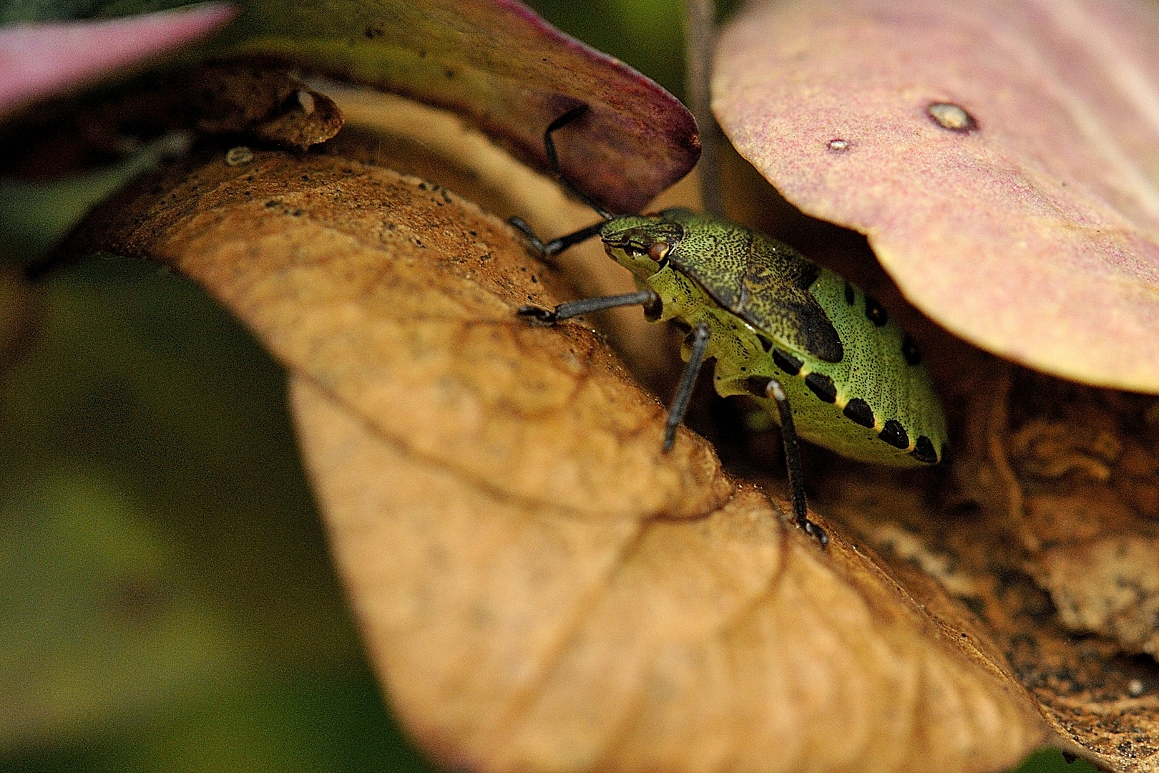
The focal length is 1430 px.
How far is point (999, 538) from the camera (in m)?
0.031
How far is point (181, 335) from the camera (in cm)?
3.2
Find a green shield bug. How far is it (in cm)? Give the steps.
Location: (768, 335)
Opposite edges: (546, 147), (942, 450)
Size in pixels = sqrt((942 - 546)^2 + (450 - 147)^2) = 499 px
Physical size ≈ 1.1 cm
Depth = focal length * physical size / size in pixels = 1430 * 1.1 / 499 = 3.2 cm
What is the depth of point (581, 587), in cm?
2.3
